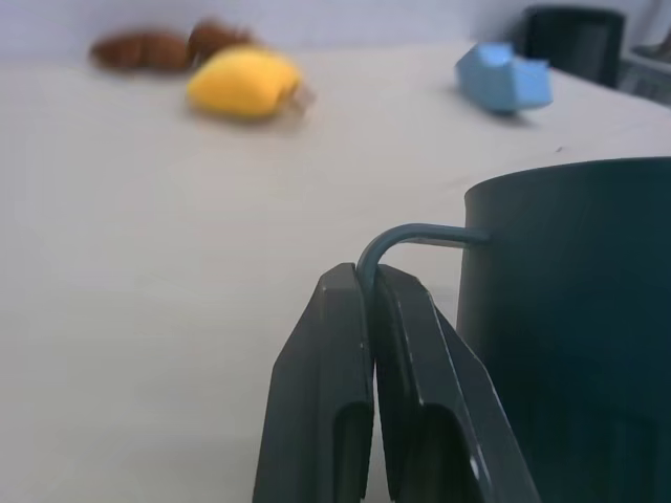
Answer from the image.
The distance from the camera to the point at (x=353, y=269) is 92 millimeters.
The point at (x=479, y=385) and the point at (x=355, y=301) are 25 millimeters apart.
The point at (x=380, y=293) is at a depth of 82 millimeters.
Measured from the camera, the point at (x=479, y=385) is 62 millimeters away.
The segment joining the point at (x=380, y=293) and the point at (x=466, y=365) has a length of 23 millimeters.
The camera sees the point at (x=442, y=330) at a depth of 72 millimeters.
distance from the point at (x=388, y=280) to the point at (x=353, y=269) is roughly 11 millimeters
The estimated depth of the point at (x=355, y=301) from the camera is 75 millimeters.
